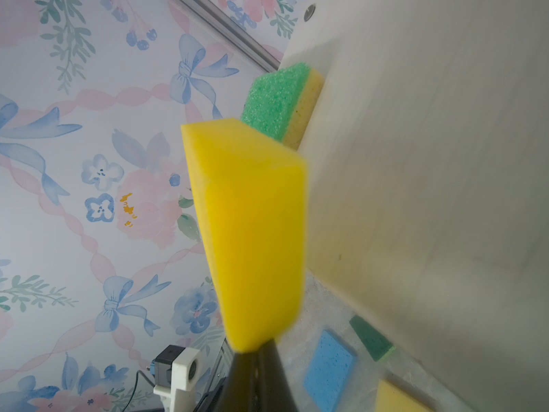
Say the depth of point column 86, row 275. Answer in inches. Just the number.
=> 19.1
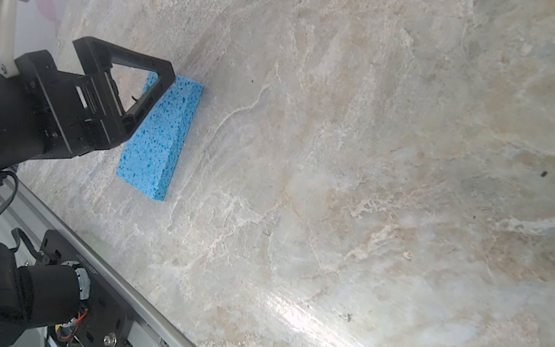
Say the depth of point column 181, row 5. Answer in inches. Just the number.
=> 16.2
